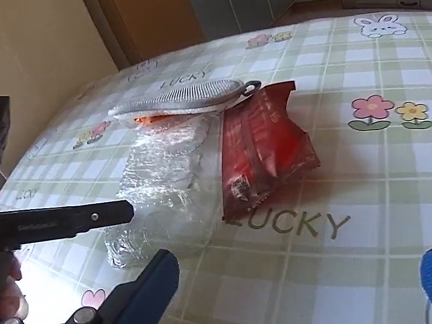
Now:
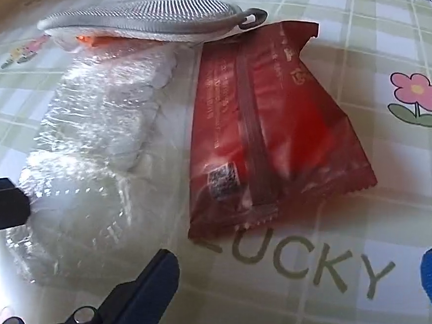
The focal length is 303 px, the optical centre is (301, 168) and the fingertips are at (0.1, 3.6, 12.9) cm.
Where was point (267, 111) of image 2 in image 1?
[260, 141]
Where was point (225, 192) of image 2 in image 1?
[241, 191]
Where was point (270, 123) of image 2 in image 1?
[262, 148]
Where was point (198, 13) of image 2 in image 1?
[215, 91]
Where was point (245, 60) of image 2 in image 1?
[246, 115]
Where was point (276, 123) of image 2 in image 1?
[265, 147]
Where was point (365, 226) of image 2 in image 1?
[329, 197]
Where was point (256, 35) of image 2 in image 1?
[252, 98]
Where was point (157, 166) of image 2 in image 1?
[203, 185]
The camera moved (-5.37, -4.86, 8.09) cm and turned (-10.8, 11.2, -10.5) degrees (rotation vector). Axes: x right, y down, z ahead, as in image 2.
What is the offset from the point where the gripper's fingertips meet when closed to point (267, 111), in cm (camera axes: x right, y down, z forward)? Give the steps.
In image 1: (260, 141)
Lens distortion: small
With the camera's turn undone = (260, 141) rotated by (10.8, -11.2, 10.5) degrees = (206, 66)
Disparity in x = 206 - 267 = -61 px
Pixels from centre = 206 - 301 = -95 px
Depth = (focal length * move right - pixels from centre * move ahead) / disparity = (303 * (-5.37) - (-95) * 8.09) / (-61) = (-1627.11 - (-768.55)) / (-61) = -858.56 / (-61) = 14.1 cm
Right of the camera = (x - centre x) * depth / focal length = (267 - 301) * 14.1 / 303 = -1.6 cm
Down from the camera = (y - centre y) * depth / focal length = (111 - 168) * 14.1 / 303 = -2.7 cm
From the fingertips = (right, down, depth) - fingertips = (-1.6, -2.7, 14.1) - (0.1, 3.6, 12.9) = (-1.7, -6.3, 1.2) cm
Would the fingertips close on that exact spot? no
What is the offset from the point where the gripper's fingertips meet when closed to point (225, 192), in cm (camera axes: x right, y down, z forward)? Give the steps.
In image 1: (241, 191)
Lens distortion: small
With the camera's turn undone = (241, 191) rotated by (10.8, -11.2, 10.5) degrees = (178, 116)
Disparity in y = 116 - 192 = -76 px
Pixels from centre = 116 - 168 = -52 px
Depth = (focal length * move down - pixels from centre * move ahead) / disparity = (303 * (-4.86) - (-52) * 8.09) / (-76) = (-1472.58 - (-420.68)) / (-76) = -1051.9 / (-76) = 13.8 cm
Right of the camera = (x - centre x) * depth / focal length = (225 - 301) * 13.8 / 303 = -3.5 cm
Down from the camera = (y - centre y) * depth / focal length = (192 - 168) * 13.8 / 303 = 1.1 cm
From the fingertips = (right, down, depth) - fingertips = (-3.5, 1.1, 13.8) - (0.1, 3.6, 12.9) = (-3.6, -2.5, 0.9) cm
Would the fingertips close on that exact spot? no
